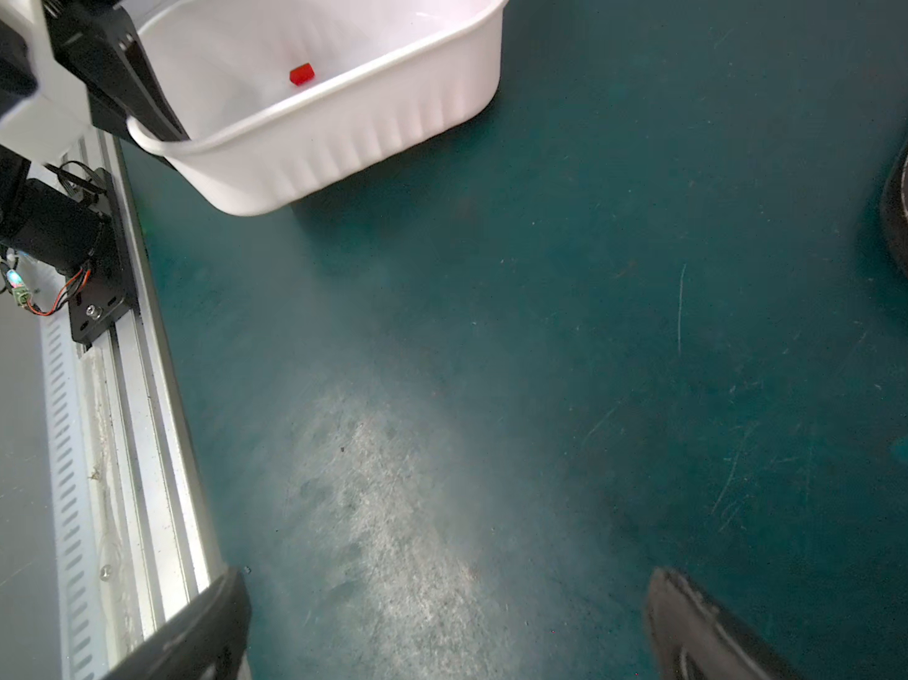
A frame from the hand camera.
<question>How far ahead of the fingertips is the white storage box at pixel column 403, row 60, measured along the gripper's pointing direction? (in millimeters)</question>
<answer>224 millimeters</answer>
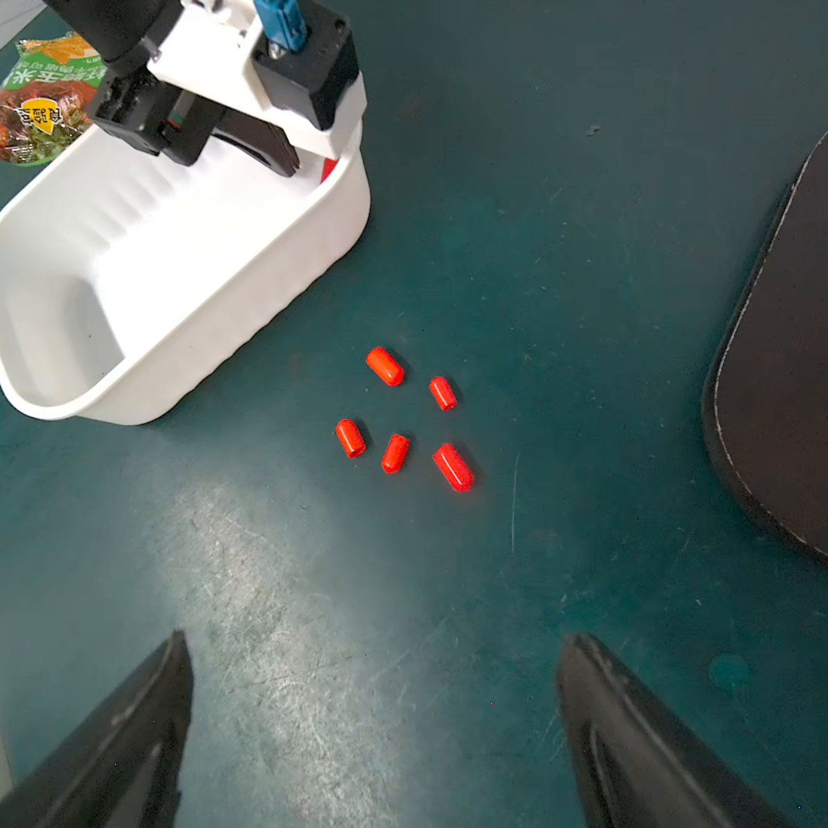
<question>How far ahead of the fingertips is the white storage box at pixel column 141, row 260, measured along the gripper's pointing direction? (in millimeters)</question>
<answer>302 millimeters</answer>
